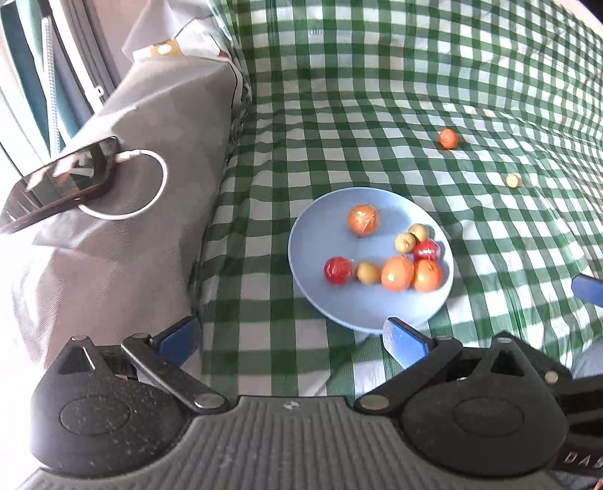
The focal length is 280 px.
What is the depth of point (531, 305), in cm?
26.6
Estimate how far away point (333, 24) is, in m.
0.429
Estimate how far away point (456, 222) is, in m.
0.348
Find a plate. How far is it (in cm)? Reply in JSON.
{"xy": [321, 235], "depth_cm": 33.0}
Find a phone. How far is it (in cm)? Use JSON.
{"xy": [80, 176], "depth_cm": 18.7}
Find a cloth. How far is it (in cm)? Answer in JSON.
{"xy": [357, 91], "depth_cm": 53.2}
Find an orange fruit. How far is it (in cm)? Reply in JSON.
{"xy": [396, 273], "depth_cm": 27.3}
